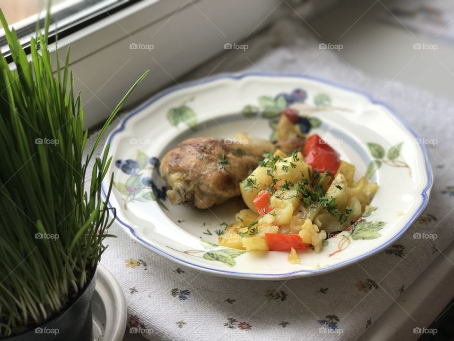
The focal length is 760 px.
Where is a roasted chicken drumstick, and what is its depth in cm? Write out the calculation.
Pixel: (213, 168)
Edge pixels: (168, 183), (302, 140)
Size in the image = sqrt((302 - 168)^2 + (183 - 140)^2) = 141 px
Real size ≈ 10.4 cm
Depth = focal length * real size / size in the image = 760 * 10.4 / 141 = 56.1 cm
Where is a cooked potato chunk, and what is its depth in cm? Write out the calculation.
Pixel: (338, 192)
Edge pixels: (337, 174), (340, 211)
Size in the image = sqrt((340 - 337)^2 + (211 - 174)^2) = 37 px
Real size ≈ 2.6 cm
Depth = focal length * real size / size in the image = 760 * 2.6 / 37 = 53.4 cm
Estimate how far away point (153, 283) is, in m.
0.512
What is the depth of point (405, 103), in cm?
68.9
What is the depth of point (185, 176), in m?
0.554
